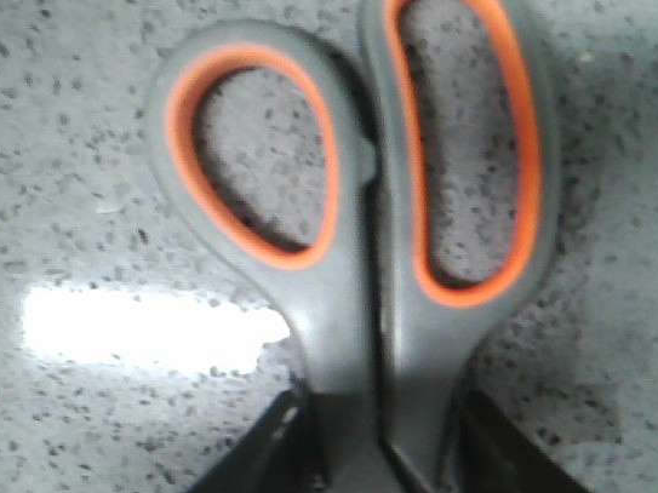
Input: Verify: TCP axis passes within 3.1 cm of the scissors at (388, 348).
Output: yes
